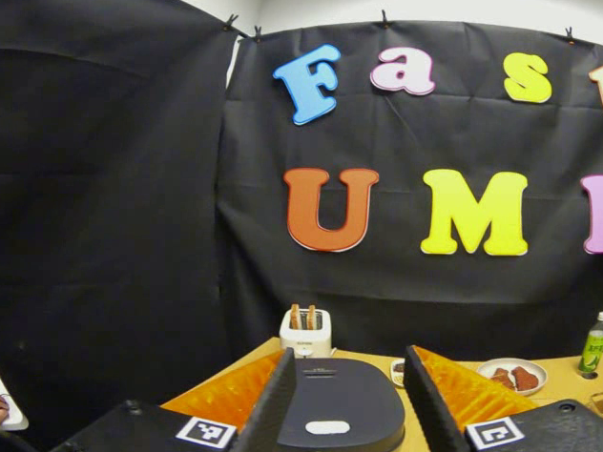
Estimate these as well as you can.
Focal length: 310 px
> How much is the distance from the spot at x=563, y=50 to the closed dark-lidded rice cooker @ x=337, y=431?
1441 mm.
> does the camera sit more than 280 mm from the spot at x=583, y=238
Yes.
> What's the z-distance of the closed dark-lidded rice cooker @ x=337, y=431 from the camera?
312 mm.
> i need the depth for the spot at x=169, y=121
895 mm.
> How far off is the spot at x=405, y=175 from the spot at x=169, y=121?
796 mm.
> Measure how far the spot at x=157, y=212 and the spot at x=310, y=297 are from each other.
581 mm.
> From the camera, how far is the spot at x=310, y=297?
960 mm.
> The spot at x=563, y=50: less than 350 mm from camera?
No.
